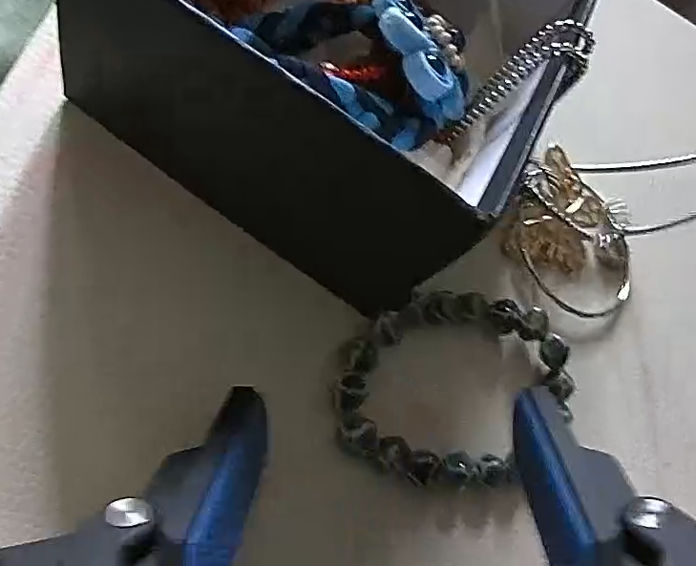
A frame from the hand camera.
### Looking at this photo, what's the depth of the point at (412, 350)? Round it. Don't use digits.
fifteen centimetres

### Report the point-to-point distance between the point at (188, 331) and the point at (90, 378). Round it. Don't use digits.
three centimetres

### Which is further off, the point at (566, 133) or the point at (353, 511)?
the point at (566, 133)

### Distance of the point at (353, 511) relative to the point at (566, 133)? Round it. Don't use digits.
fifteen centimetres

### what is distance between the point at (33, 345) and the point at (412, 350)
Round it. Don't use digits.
nine centimetres

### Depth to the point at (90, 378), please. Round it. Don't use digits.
twelve centimetres

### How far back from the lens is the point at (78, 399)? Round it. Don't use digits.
twelve centimetres

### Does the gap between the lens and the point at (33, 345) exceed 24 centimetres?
no

